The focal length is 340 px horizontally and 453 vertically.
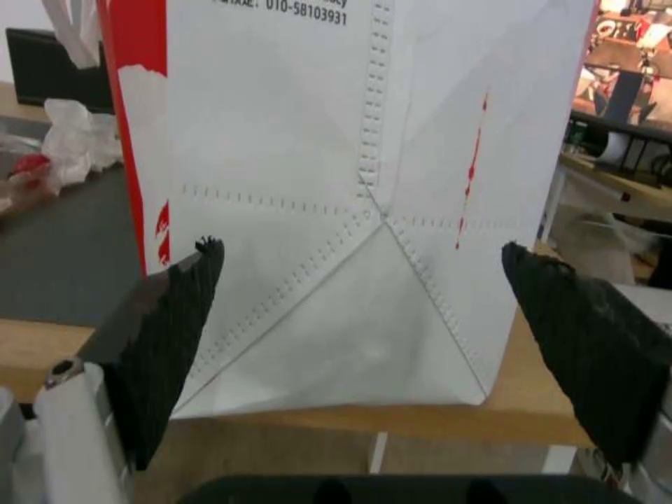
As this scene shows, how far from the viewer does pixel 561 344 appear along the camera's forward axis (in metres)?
0.099

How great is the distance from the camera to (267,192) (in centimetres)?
16.1

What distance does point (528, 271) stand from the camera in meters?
0.112

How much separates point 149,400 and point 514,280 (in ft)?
0.382

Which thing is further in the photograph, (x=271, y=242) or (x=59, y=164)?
(x=59, y=164)

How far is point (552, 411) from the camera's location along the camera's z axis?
230mm

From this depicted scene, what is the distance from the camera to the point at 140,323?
3.19 inches

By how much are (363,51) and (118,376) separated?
131 millimetres

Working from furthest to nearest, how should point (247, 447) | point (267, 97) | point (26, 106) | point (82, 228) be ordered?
1. point (247, 447)
2. point (26, 106)
3. point (82, 228)
4. point (267, 97)

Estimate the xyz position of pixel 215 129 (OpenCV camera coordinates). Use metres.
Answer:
(-0.055, -0.041, 0.153)

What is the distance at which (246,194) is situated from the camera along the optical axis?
0.160 metres

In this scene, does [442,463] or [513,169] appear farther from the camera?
[442,463]

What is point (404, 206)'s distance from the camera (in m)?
0.170

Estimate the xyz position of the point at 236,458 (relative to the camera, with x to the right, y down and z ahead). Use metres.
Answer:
(-0.323, 0.497, 1.085)

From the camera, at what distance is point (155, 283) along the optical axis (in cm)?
9.4

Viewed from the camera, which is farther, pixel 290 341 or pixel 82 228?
pixel 82 228

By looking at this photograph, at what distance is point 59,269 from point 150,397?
269 mm

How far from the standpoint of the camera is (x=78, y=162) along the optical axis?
1.310 feet

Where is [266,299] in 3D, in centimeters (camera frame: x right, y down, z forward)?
(-3.6, 1.8, 17.3)

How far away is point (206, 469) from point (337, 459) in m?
0.417

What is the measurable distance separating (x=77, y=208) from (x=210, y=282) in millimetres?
331

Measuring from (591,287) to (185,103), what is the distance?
15.9 cm

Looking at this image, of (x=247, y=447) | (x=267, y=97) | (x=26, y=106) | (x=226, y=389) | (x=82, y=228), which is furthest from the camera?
(x=247, y=447)
